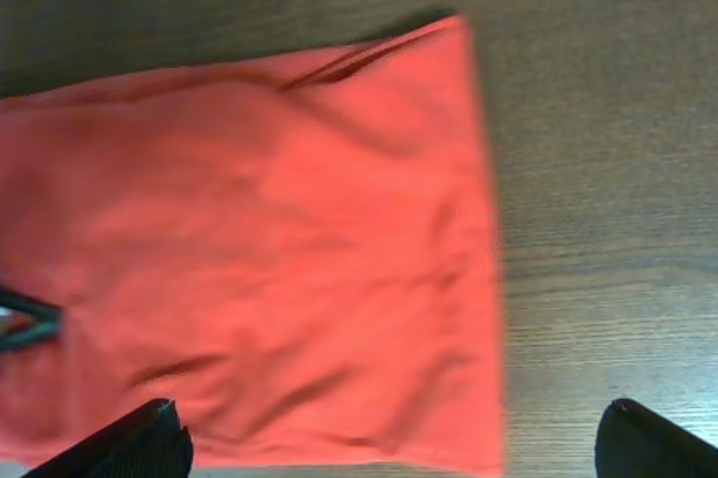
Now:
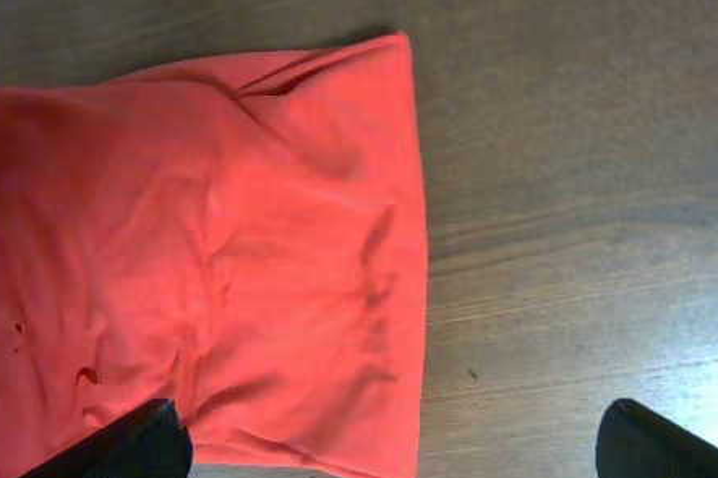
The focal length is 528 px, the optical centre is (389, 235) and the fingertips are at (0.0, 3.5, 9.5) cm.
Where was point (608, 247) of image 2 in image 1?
[653, 290]
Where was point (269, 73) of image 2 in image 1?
[328, 64]
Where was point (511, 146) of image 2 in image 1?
[567, 180]
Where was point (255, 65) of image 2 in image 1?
[314, 58]
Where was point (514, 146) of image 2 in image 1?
[570, 180]
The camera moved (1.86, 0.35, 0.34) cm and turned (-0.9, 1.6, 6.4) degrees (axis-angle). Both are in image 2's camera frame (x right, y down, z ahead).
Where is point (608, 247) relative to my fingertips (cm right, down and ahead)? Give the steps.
In image 1: (653, 290)
Lens distortion: small
Without the rotation = (653, 290) rotated by (0.9, -1.6, -6.4) degrees = (639, 252)
Parallax in x = 639 - 608 = 31 px
Pixels from centre = 639 - 389 = 250 px
Depth = (focal length × move right - pixels from centre × move ahead) / parallax = (528 × 1.86 - 250 × 0.34) / 31 = (982.08 - 85) / 31 = 897.08 / 31 = 28.9 cm
Right of the camera = (x - centre x) × depth / focal length = (608 - 389) × 28.9 / 528 = 12.0 cm
Down from the camera = (y - centre y) × depth / focal length = (247 - 235) × 28.9 / 528 = 0.7 cm
From the fingertips = (right, down, depth) - fingertips = (12.0, 0.7, 28.9) - (0.0, 3.5, 9.5) = (12.0, -2.8, 19.4) cm
Between the fingers? no
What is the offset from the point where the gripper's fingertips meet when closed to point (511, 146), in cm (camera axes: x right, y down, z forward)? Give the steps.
In image 1: (567, 180)
Lens distortion: small
Without the rotation = (567, 180) rotated by (0.9, -1.6, -6.4) degrees = (543, 154)
Parallax in x = 543 - 511 = 32 px
Pixels from centre = 543 - 389 = 154 px
Depth = (focal length × move right - pixels from centre × move ahead) / parallax = (528 × 1.86 - 154 × 0.34) / 32 = (982.08 - 52.36) / 32 = 929.72 / 32 = 29.1 cm
Right of the camera = (x - centre x) × depth / focal length = (511 - 389) × 29.1 / 528 = 6.7 cm
Down from the camera = (y - centre y) × depth / focal length = (146 - 235) × 29.1 / 528 = -4.9 cm
From the fingertips = (right, down, depth) - fingertips = (6.7, -4.9, 29.1) - (0.0, 3.5, 9.5) = (6.7, -8.4, 19.6) cm
Between the fingers? no
